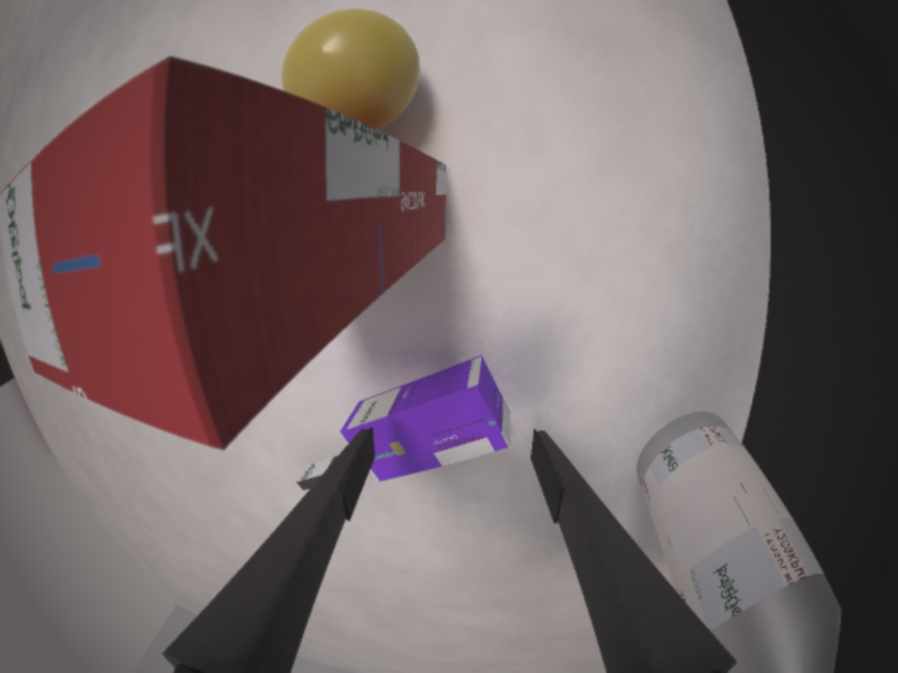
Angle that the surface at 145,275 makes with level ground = 0°
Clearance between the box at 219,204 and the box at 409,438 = 5.8 cm
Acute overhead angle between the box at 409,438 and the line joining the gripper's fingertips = 27°
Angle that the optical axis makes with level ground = 66°
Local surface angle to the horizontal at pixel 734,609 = 90°
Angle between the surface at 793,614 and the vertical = 0°
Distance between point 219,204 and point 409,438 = 15.2 cm
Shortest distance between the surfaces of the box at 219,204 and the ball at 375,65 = 1.1 cm
